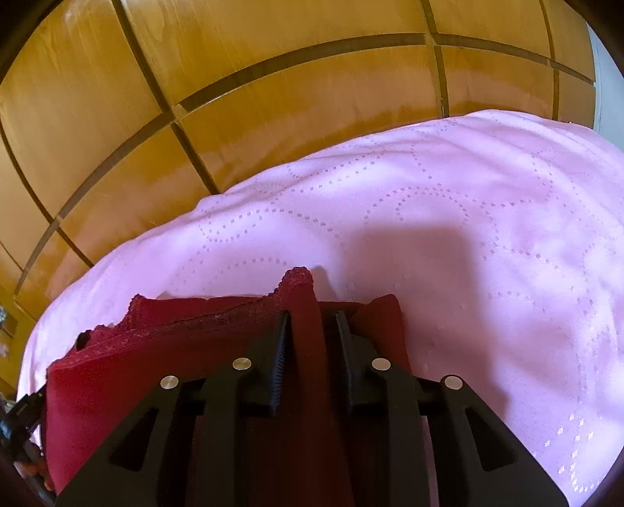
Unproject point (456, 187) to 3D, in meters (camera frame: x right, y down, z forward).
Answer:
(0.121, -0.054, 0.168)

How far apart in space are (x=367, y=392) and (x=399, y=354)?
3.6cm

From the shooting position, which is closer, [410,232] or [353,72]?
[410,232]

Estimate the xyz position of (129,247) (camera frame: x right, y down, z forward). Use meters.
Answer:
(-0.289, -0.008, 0.287)

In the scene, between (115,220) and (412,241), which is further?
(115,220)

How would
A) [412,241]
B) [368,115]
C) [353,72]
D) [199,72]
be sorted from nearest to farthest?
[412,241] → [199,72] → [353,72] → [368,115]

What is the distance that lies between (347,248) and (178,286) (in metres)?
0.159

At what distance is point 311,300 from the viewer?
0.391ft

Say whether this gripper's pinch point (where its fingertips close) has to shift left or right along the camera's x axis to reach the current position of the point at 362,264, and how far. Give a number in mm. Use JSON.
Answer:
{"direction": "right", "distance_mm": 30}

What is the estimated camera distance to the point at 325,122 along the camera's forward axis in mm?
298

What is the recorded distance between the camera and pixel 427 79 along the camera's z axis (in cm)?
25.6

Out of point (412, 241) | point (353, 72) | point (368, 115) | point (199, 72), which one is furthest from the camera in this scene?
point (368, 115)

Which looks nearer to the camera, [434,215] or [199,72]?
[434,215]

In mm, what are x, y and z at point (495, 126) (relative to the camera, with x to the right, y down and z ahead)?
(263, -183, 229)

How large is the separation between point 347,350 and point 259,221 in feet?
0.481

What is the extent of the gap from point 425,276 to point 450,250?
0.027 meters

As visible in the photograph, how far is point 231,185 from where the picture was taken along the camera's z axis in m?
0.341

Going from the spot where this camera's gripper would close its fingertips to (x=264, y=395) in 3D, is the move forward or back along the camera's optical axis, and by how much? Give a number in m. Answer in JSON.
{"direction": "back", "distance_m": 0.064}

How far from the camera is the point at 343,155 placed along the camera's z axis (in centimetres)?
24.2

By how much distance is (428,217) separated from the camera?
6.18 inches

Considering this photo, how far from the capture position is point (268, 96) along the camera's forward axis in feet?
0.848

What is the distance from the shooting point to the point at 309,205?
7.86 inches

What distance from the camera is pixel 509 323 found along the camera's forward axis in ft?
0.288

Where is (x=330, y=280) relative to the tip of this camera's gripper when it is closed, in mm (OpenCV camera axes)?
(9, -18, 24)

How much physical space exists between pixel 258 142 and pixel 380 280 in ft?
0.872

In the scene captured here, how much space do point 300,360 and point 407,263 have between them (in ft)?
0.288

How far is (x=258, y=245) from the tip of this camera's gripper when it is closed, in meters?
0.085
